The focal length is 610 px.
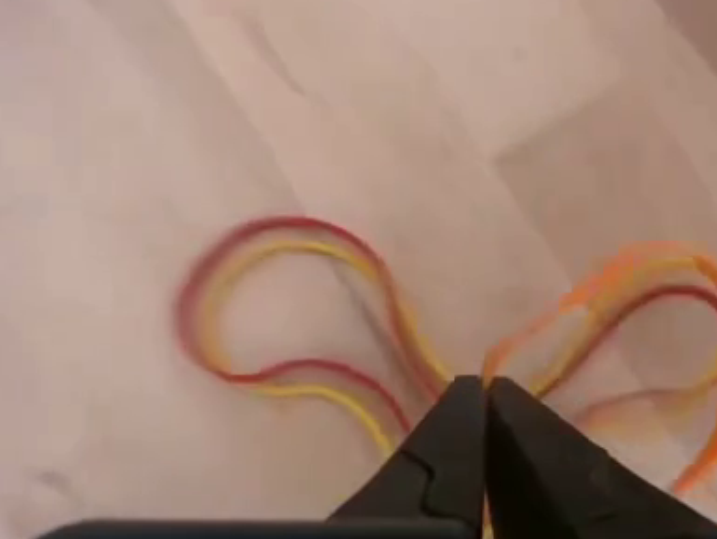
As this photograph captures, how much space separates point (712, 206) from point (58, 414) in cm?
16.6

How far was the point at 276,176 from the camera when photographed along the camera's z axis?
0.15 m

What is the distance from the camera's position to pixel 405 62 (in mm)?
155

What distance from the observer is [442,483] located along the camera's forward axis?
6.5cm

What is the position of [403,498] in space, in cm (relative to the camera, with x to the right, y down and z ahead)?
(0.5, 2.4, 6.2)

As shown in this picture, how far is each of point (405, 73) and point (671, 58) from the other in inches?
2.84

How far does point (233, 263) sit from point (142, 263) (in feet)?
0.07

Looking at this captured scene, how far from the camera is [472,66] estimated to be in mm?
155

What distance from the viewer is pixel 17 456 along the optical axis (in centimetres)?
14.1

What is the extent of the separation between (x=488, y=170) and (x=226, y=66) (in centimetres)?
6.9

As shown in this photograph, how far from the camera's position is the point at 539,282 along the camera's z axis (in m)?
0.14

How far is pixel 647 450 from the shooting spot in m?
0.14

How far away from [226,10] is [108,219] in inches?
2.32

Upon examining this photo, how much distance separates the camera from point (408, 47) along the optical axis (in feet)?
0.51

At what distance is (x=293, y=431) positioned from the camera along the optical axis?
14.1 centimetres

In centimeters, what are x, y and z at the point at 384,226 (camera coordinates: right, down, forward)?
(0.7, -1.0, 14.8)

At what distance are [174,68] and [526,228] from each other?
0.10 meters

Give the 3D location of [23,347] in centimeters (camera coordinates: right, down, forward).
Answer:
(-7.5, 1.8, 14.5)
